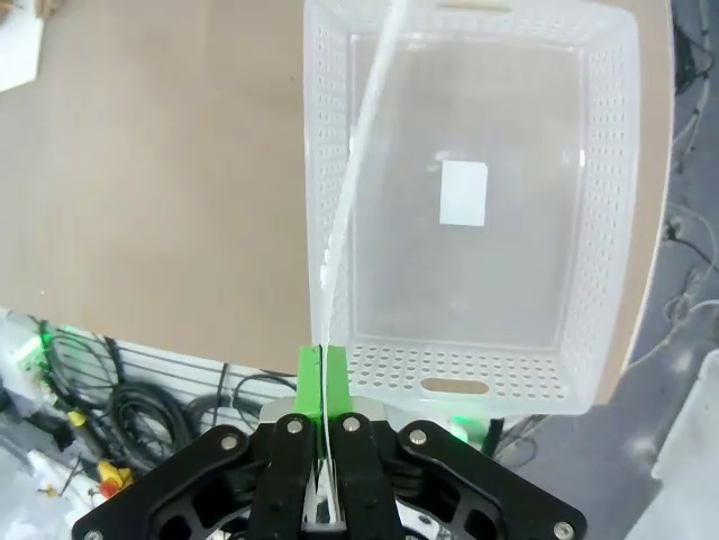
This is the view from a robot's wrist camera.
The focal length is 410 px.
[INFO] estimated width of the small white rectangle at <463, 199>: 36 millimeters
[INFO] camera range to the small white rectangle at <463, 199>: 309 millimeters
